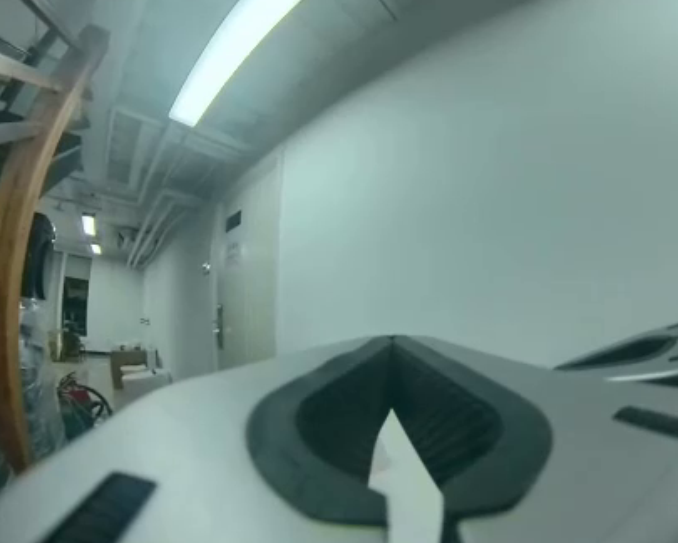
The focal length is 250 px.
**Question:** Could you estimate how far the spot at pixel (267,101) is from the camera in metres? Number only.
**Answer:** 1.37

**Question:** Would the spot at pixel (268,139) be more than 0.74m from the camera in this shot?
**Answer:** yes

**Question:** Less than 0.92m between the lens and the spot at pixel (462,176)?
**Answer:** yes

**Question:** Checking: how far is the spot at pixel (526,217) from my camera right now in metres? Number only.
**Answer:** 0.51

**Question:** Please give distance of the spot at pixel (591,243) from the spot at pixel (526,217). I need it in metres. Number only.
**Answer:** 0.17

